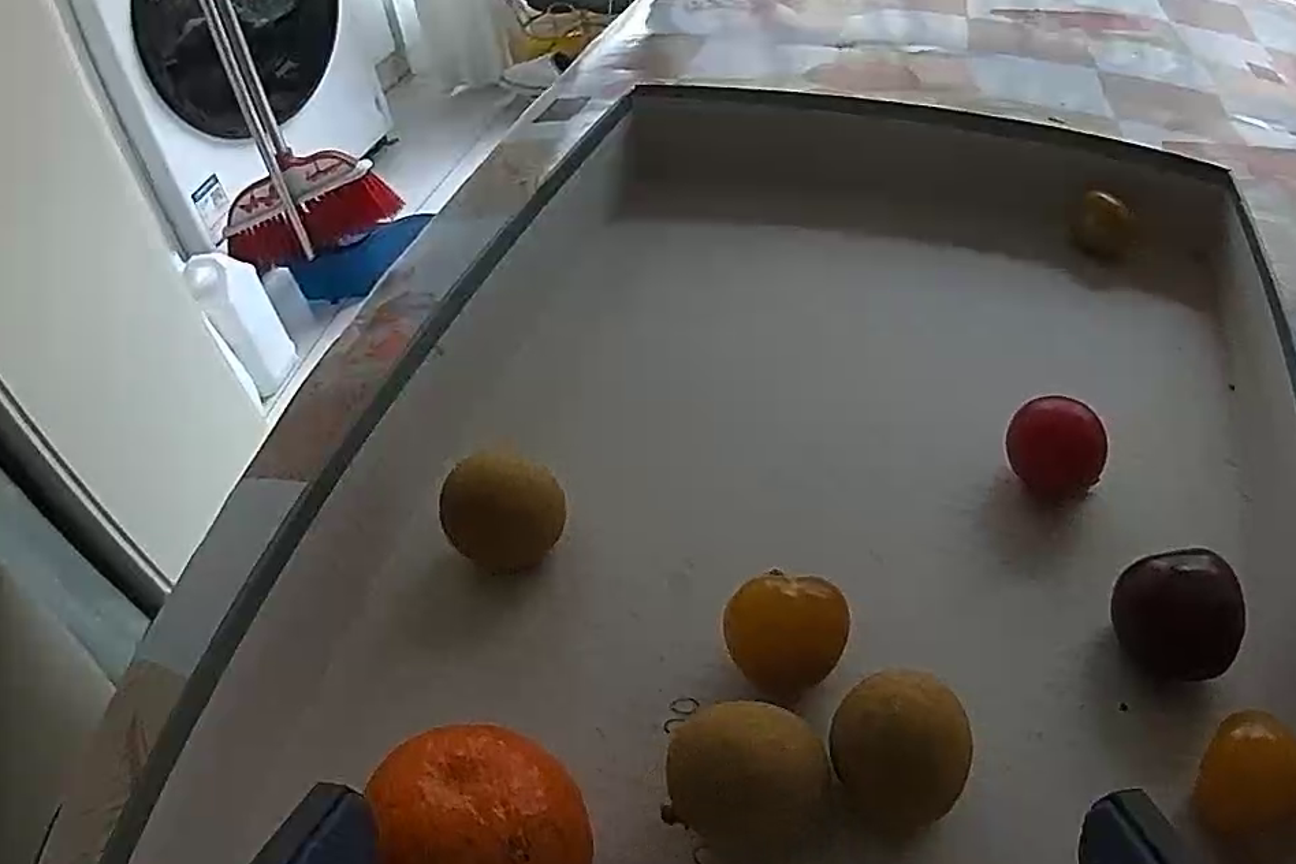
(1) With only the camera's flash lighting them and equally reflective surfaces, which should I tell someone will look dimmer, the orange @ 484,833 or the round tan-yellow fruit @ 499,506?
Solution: the round tan-yellow fruit
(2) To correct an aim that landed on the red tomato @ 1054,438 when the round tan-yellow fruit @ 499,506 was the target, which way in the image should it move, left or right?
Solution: left
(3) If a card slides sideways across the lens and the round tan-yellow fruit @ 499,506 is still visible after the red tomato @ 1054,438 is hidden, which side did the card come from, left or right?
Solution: right
